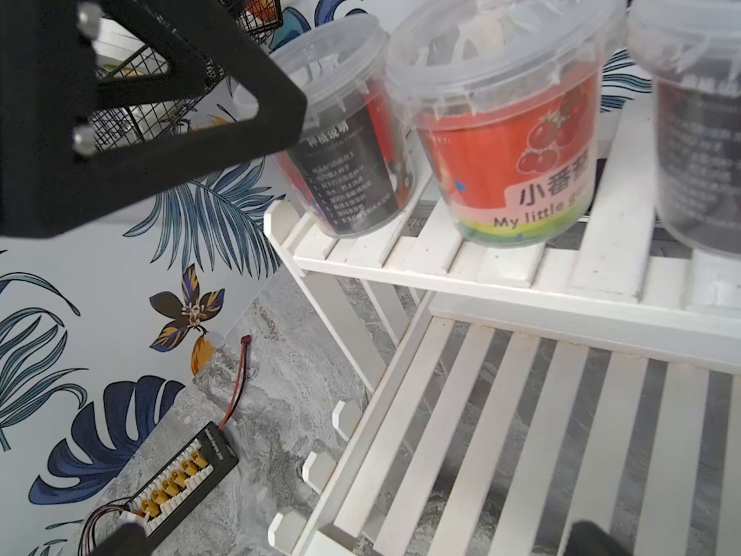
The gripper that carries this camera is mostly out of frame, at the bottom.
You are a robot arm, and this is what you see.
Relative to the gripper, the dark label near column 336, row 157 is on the left.
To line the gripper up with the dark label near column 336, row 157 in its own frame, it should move 1.2 centimetres to the left and 6.0 centimetres up.
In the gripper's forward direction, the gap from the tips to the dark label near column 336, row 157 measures 11.4 centimetres.
